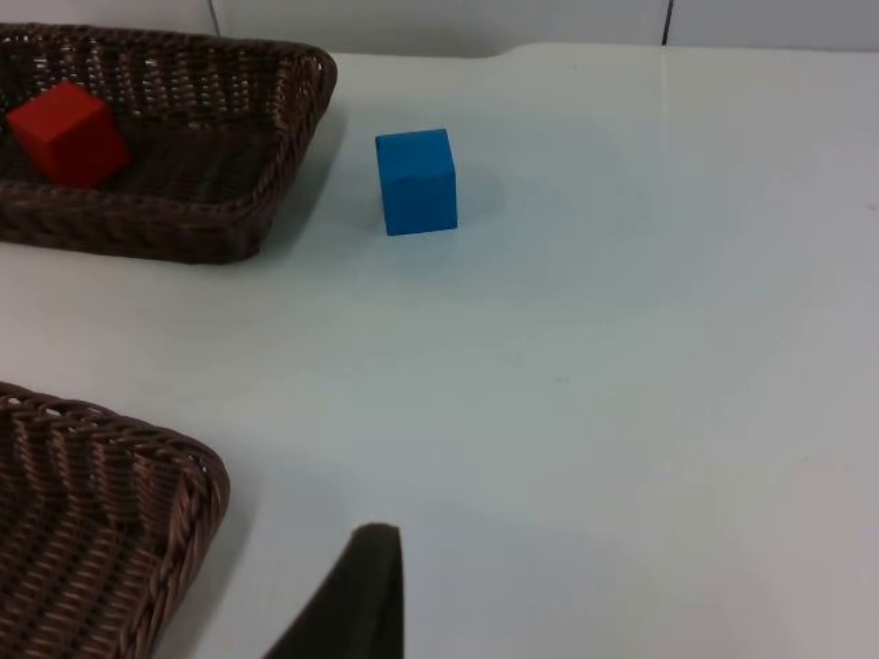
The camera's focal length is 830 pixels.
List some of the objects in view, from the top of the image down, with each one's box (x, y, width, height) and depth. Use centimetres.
- brown wicker basket: [0, 23, 336, 241]; 64.1 cm
- red cube: [7, 81, 122, 107]; 56.4 cm
- blue cube: [376, 129, 81, 107]; 55.0 cm
- brown wicker basket: [0, 383, 229, 276]; 42.8 cm

